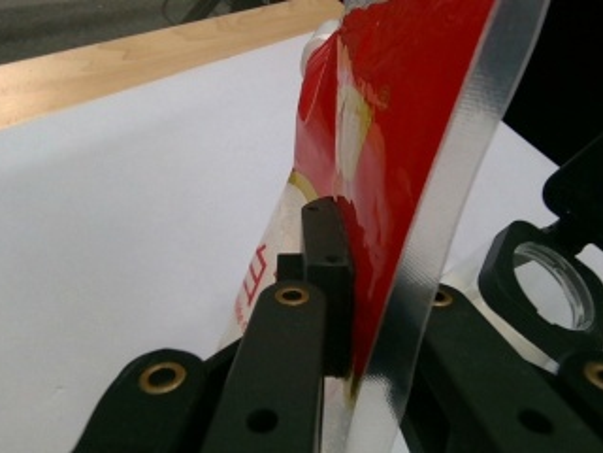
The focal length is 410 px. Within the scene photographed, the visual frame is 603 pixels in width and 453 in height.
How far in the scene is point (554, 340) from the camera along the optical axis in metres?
0.22

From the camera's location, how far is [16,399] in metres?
0.19

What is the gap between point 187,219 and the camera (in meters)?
0.28

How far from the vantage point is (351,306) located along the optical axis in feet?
0.27

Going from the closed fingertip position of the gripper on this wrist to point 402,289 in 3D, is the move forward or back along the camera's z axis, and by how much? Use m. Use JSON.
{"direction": "back", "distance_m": 0.044}

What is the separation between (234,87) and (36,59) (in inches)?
6.36

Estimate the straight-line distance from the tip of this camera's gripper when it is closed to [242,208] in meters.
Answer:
0.19

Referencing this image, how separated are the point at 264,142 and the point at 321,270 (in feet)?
0.90

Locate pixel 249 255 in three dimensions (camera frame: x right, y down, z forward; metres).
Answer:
(-0.035, 0.020, 0.277)

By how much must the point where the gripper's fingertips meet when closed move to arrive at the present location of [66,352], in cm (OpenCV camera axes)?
(-12.9, 6.2, 9.5)

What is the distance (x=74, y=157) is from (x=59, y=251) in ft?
0.24

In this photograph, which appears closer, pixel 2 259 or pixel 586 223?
pixel 2 259

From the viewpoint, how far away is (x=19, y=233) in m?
0.23

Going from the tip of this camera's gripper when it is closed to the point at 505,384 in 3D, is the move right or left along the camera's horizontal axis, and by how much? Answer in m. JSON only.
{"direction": "right", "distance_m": 0.020}

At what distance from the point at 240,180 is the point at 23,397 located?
0.19m

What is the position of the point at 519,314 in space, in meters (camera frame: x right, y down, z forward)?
(0.118, 0.048, 0.223)

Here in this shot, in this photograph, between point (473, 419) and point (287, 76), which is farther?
point (287, 76)

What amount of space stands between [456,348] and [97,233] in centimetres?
23.7

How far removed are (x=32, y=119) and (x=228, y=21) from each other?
25.1cm

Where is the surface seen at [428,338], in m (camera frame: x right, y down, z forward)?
(0.021, 0.018, 0.066)

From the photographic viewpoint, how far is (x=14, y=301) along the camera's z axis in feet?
0.69

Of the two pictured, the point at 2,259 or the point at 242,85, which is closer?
the point at 2,259

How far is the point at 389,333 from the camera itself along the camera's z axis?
0.07 meters

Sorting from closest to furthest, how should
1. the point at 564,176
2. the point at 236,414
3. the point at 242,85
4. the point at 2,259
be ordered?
1. the point at 236,414
2. the point at 2,259
3. the point at 564,176
4. the point at 242,85

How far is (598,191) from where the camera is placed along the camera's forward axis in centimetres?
24.0

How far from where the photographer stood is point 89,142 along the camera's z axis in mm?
281

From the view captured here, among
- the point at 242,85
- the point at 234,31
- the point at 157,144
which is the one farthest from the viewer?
the point at 234,31
